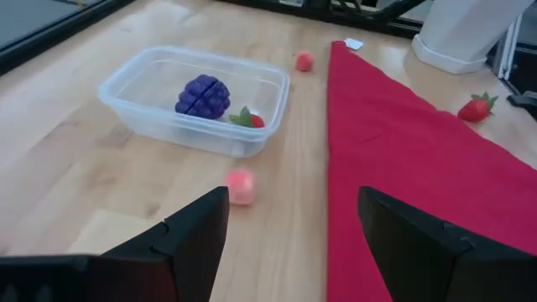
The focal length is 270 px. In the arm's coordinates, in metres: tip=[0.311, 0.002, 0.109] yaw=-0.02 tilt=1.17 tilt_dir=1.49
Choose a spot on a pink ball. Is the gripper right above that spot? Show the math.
Pink ball: pixel (239, 177)
Going straight down, the gripper lands at: (262, 299)
Error right in the image: about -0.025 m
Error up in the image: about 0.085 m
Image right, in the arm's axes = (cos(yaw), sin(yaw)) = (cos(-0.02), sin(-0.02)) = (1.000, -0.020)
Image up, in the arm's axes = (-sin(yaw), cos(yaw)) = (0.020, 1.000)
Move = error right * image right + error up * image up = -0.025 * (1.000, -0.020) + 0.085 * (0.020, 1.000) = (-0.023, 0.086) m
Target = tip + move = (0.311, 0.002) + (-0.023, 0.086) = (0.288, 0.088) m
Distance to move = sqrt((-0.023)^2 + 0.086^2) = 0.089 m
Lined up (within 0.02 m)? 0.089 >= 0.02, so no
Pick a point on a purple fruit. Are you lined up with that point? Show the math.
Purple fruit: pixel (204, 97)
Going straight down, the gripper lands at: (262, 299)
Error right in the image: about -0.068 m
Error up in the image: about 0.172 m
Image right, in the arm's axes = (cos(yaw), sin(yaw)) = (cos(-0.02), sin(-0.02)) = (1.000, -0.020)
Image up, in the arm's axes = (-sin(yaw), cos(yaw)) = (0.020, 1.000)
Move = error right * image right + error up * image up = -0.068 * (1.000, -0.020) + 0.172 * (0.020, 1.000) = (-0.065, 0.173) m
Target = tip + move = (0.311, 0.002) + (-0.065, 0.173) = (0.246, 0.175) m
Distance to move = sqrt((-0.065)^2 + 0.173^2) = 0.185 m
Lined up (within 0.02 m)? 0.185 >= 0.02, so no
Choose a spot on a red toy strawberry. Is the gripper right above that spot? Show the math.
Red toy strawberry: pixel (474, 112)
Going straight down, the gripper lands at: (262, 299)
Error right in the image: about 0.290 m
Error up in the image: about 0.250 m
Image right, in the arm's axes = (cos(yaw), sin(yaw)) = (cos(-0.02), sin(-0.02)) = (1.000, -0.020)
Image up, in the arm's axes = (-sin(yaw), cos(yaw)) = (0.020, 1.000)
Move = error right * image right + error up * image up = 0.290 * (1.000, -0.020) + 0.250 * (0.020, 1.000) = (0.295, 0.244) m
Target = tip + move = (0.311, 0.002) + (0.295, 0.244) = (0.606, 0.246) m
Distance to move = sqrt(0.295^2 + 0.244^2) = 0.383 m
Lined up (within 0.02 m)? 0.383 >= 0.02, so no
